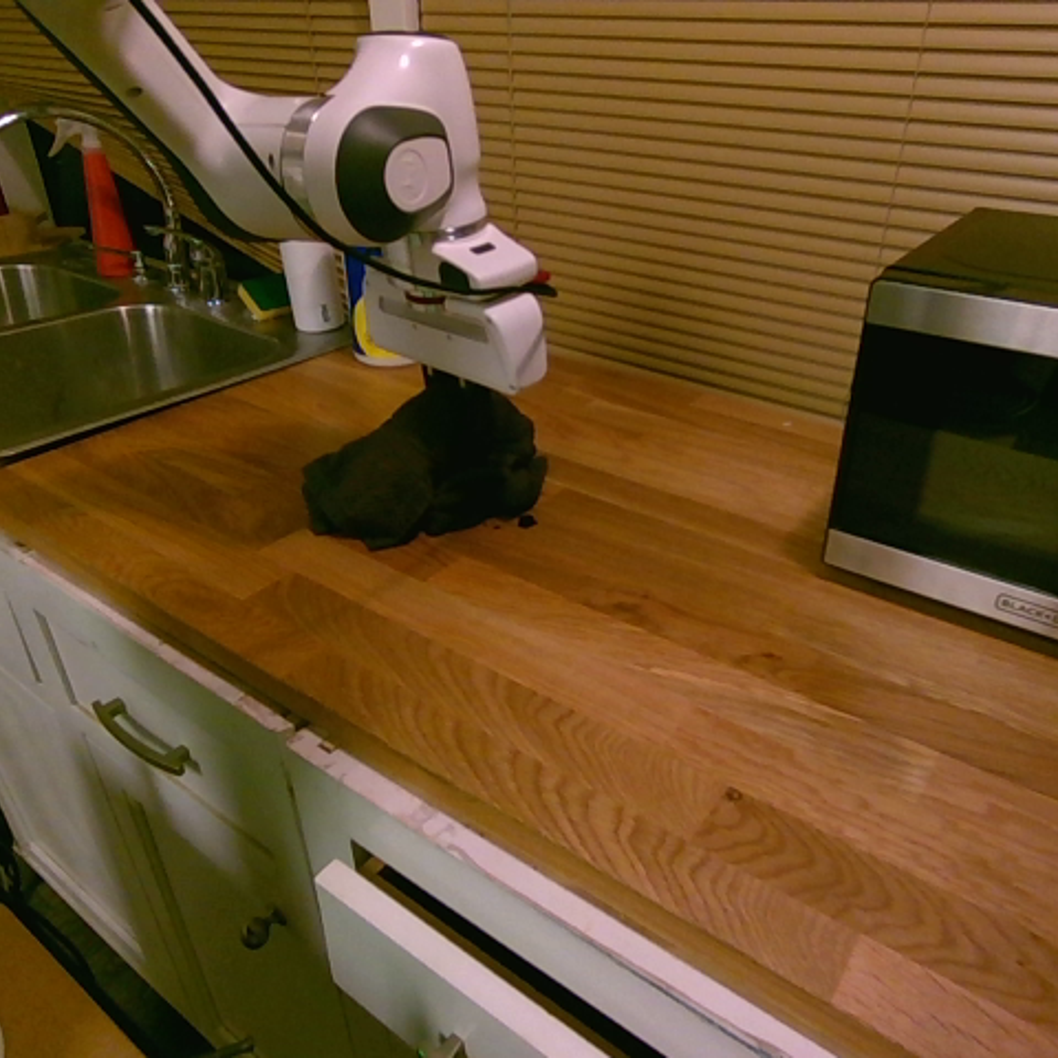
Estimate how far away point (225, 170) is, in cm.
59.1
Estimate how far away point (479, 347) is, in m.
0.700
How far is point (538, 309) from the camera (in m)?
0.686
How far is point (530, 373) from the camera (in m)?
0.693
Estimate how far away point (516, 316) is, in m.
0.671
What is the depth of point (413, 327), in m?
0.752
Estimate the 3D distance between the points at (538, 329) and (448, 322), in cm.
8.2
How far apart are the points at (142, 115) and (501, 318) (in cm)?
26.5
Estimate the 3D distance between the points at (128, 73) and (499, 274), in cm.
26.3
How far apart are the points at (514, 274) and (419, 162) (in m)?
0.112
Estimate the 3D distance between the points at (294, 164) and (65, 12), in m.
0.149
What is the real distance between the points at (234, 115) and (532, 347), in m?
0.259
